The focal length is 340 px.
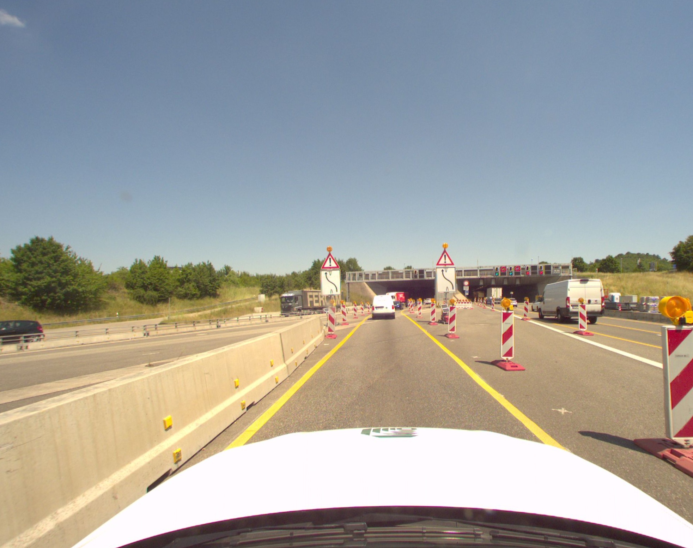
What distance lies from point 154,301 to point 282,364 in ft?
201

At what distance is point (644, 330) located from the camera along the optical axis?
14.4 m

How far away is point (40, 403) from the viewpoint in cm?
586

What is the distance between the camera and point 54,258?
47501 mm

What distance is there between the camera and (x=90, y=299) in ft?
171

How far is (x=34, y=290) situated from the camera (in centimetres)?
4498

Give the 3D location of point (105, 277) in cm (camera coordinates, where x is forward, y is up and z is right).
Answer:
(5962, -74, -3792)

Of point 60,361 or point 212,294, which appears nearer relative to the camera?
point 60,361

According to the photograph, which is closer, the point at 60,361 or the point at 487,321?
the point at 60,361

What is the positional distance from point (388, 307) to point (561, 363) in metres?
17.1

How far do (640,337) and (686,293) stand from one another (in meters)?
40.2

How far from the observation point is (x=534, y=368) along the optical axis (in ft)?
22.8

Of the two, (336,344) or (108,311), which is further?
(108,311)

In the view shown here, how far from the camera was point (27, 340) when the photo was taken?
18.9 meters

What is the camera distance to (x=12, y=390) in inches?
283

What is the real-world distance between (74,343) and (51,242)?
36.7m

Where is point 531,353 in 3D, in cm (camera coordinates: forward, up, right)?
(888, -219, 519)

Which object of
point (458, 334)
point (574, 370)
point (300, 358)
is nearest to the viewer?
point (574, 370)

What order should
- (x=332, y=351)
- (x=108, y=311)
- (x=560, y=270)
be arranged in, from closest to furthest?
(x=332, y=351) → (x=108, y=311) → (x=560, y=270)

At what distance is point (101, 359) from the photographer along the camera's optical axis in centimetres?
1177

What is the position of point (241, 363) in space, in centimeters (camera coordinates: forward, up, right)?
(501, -127, -146)

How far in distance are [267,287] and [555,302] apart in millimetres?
58648

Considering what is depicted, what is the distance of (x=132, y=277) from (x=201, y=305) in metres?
13.5
